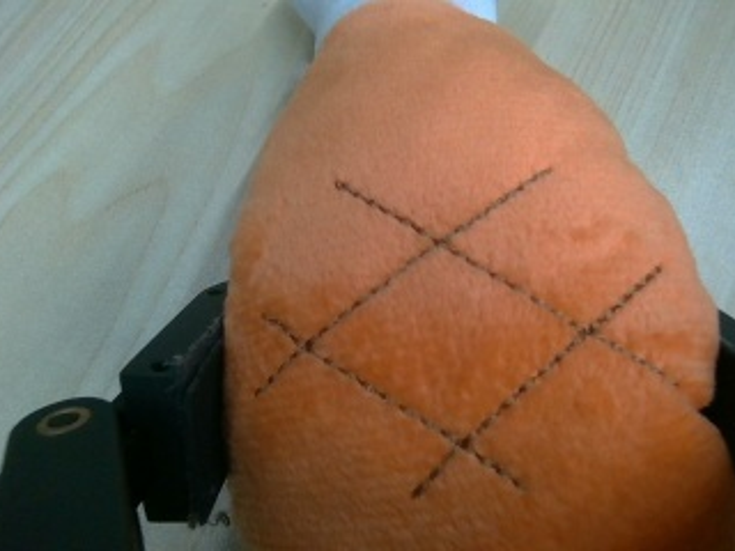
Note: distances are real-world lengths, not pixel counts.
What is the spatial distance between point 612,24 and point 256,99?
0.096 metres

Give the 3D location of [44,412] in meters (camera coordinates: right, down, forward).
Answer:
(-0.042, 0.018, 0.068)

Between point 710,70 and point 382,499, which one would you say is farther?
point 710,70

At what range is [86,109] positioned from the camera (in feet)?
0.408

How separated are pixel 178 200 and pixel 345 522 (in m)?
0.085

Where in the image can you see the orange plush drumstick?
(474, 334)

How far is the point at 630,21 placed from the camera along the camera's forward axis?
128 mm

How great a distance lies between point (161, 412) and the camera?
0.219 ft

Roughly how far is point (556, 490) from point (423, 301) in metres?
0.027

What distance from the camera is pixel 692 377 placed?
0.060 m

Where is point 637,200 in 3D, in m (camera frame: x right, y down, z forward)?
(0.036, -0.010, 0.063)

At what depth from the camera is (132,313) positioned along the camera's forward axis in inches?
4.45

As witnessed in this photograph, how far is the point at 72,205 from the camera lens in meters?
0.119

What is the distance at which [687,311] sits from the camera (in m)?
0.060

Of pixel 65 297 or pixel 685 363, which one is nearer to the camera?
pixel 685 363

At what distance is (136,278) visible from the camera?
11.5 cm

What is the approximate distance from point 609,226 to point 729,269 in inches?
3.02
